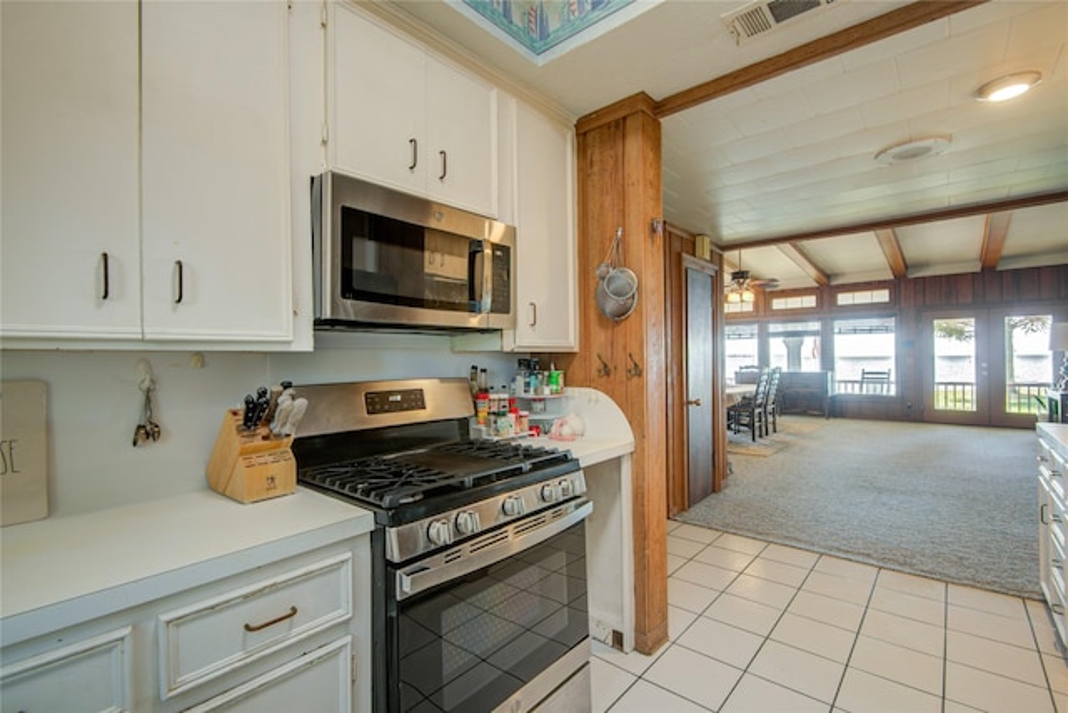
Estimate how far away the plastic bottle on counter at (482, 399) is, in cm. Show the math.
Endpoints: (477, 366), (481, 425)
True size: about 27.2 cm
Size in pixels = sqrt((481 - 477)^2 + (425 - 366)^2) = 59 px
Focal length: about 480 px
Distance = focal length * true size / size in pixels = 480 * 27.2 / 59 = 221.3 cm
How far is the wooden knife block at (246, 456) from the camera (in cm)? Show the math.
Endpoints: (239, 410), (239, 503)
True size: about 27.1 cm
Size in pixels = 503 - 410 = 93 px
Distance = focal length * true size / size in pixels = 480 * 27.1 / 93 = 139.9 cm
